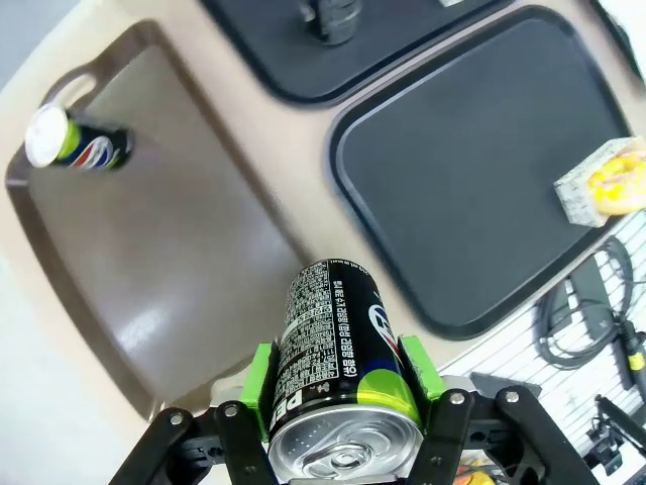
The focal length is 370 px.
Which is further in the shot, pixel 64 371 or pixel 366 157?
pixel 64 371

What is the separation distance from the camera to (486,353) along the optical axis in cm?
53.6

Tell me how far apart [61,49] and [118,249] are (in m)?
0.281

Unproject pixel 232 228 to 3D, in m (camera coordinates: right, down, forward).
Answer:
(-0.090, -0.019, 0.358)

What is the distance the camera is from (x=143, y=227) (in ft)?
1.187

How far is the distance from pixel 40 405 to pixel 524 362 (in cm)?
80.6

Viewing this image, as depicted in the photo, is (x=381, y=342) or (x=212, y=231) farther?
(x=212, y=231)

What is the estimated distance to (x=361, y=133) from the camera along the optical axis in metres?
0.340

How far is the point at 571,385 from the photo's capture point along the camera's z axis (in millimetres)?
534

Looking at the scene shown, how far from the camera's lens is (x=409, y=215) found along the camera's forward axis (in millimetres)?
351

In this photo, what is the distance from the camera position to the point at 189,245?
36.2 centimetres

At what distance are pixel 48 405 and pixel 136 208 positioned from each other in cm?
37.9

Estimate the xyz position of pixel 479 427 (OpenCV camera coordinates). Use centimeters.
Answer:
(4.5, 5.2, 8.9)

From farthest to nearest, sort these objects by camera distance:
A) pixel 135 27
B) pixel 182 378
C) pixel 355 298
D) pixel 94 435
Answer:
pixel 94 435
pixel 182 378
pixel 135 27
pixel 355 298

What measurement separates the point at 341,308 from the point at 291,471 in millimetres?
66

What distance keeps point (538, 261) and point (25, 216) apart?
61.2 cm

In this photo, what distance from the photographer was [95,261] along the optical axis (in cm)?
37.1

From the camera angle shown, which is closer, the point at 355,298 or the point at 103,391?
the point at 355,298

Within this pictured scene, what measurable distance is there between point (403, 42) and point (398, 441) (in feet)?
1.151

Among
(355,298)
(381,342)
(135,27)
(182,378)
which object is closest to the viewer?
(381,342)

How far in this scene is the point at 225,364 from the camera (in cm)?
38.3

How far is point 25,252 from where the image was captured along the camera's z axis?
14.88 inches

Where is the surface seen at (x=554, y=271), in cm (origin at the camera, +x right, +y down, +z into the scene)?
(25.8, 2.6, 35.1)
